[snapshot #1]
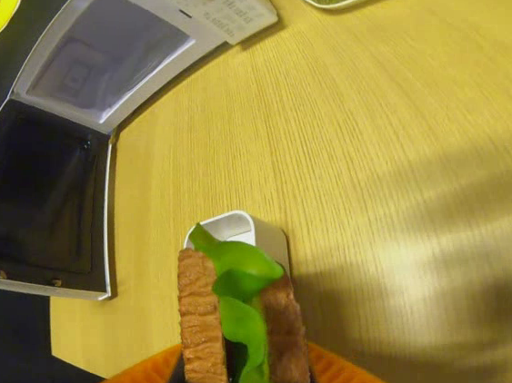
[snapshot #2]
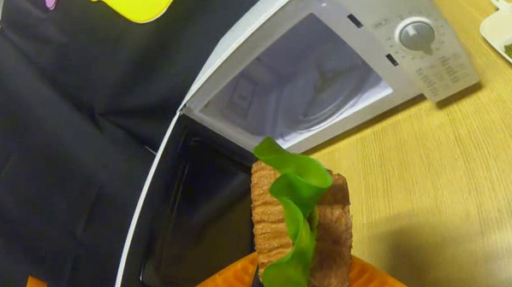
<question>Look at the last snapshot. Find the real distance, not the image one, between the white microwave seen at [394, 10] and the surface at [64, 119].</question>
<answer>Just about 118 centimeters.</answer>
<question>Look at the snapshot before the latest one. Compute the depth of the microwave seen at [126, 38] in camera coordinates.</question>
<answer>It's about 33 centimeters away.</answer>
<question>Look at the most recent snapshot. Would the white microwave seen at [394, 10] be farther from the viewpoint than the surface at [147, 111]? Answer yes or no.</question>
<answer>no</answer>
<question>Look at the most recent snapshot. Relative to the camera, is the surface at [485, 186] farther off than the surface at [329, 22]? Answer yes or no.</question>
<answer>no</answer>
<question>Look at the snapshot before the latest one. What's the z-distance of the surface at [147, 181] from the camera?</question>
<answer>I'd say 35 centimeters.</answer>
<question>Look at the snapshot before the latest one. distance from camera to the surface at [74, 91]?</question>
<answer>That's 38 centimeters.</answer>
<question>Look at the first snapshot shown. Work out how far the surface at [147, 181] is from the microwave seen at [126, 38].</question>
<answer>24 centimeters</answer>
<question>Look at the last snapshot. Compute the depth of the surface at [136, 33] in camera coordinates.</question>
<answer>69 centimeters from the camera.</answer>
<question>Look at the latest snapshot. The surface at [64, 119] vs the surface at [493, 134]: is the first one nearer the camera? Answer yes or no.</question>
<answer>no</answer>
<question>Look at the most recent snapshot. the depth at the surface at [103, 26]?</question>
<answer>It's 69 centimeters away.</answer>
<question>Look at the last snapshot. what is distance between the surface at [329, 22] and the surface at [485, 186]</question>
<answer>It's about 25 centimeters.</answer>
